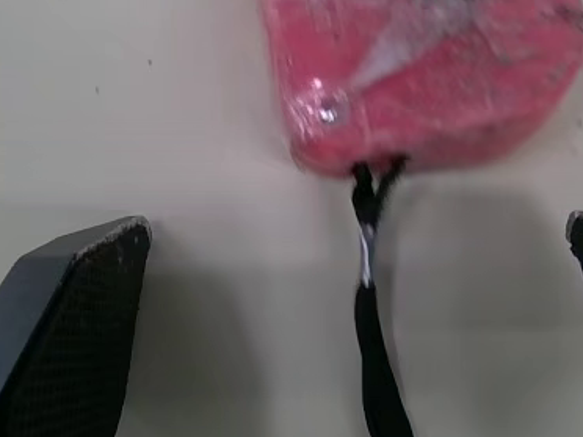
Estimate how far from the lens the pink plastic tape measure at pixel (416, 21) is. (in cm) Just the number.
10.1
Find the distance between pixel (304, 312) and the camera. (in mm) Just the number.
100
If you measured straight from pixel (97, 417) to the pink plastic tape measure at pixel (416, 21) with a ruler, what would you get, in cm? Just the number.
7.7
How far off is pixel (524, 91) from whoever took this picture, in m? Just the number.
0.099
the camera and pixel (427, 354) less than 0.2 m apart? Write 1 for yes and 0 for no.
1
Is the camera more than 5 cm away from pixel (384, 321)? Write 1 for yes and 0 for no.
1
